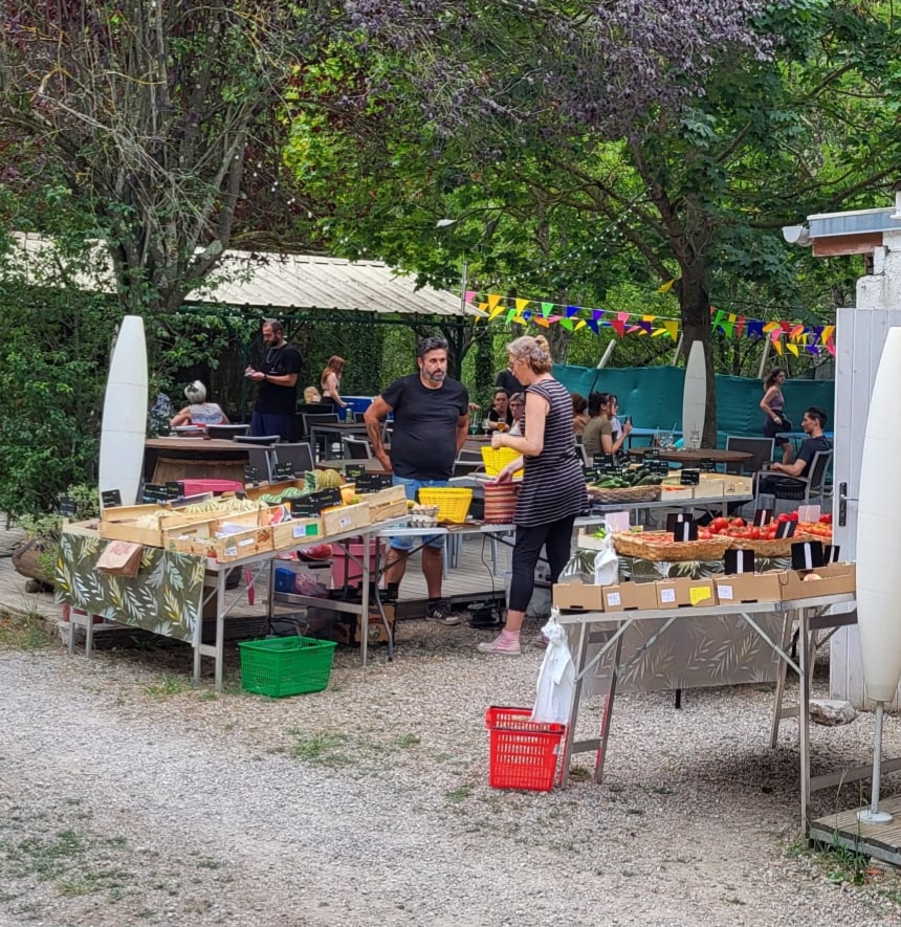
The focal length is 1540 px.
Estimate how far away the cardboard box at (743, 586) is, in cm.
569.1
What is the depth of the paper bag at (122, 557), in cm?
840.6
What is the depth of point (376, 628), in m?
9.281
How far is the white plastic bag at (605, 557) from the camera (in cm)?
731.6
